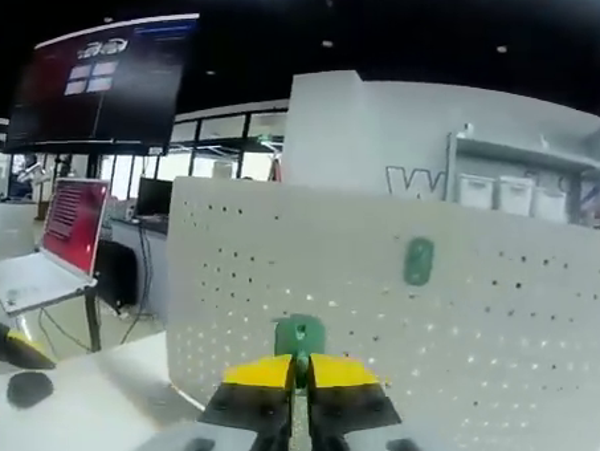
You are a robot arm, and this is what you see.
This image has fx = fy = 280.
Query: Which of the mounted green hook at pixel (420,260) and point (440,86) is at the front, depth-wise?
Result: That would be the mounted green hook at pixel (420,260).
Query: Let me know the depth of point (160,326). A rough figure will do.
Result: I'd estimate 2.0 m.
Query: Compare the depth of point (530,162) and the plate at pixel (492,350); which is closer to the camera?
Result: The plate at pixel (492,350) is nearer.
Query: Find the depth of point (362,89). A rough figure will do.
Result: 2.7 m or so.
